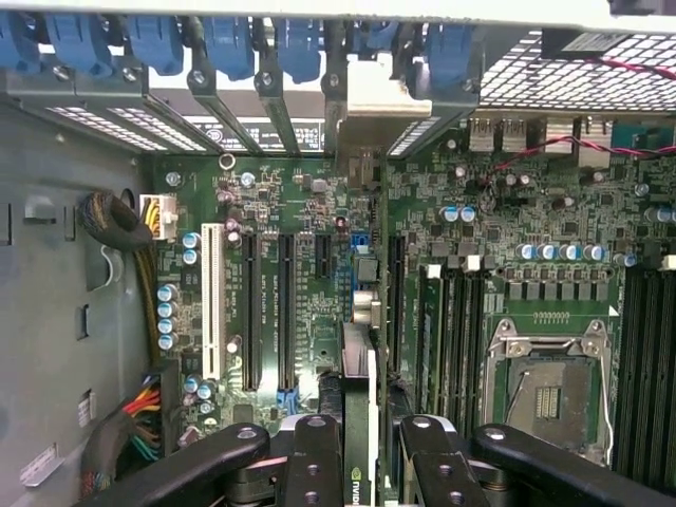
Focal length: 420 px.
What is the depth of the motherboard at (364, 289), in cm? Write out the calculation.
True span ≈ 27.3 cm
Opposite edges: (159, 274), (623, 310)
Apparent span = √((623 − 159)² + (310 − 274)²) = 465 px
Depth = focal length × true span ÷ apparent span = 420 × 27.3 ÷ 465 = 24.7 cm
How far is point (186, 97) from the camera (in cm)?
13.5
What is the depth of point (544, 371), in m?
0.246
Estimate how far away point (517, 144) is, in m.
0.221
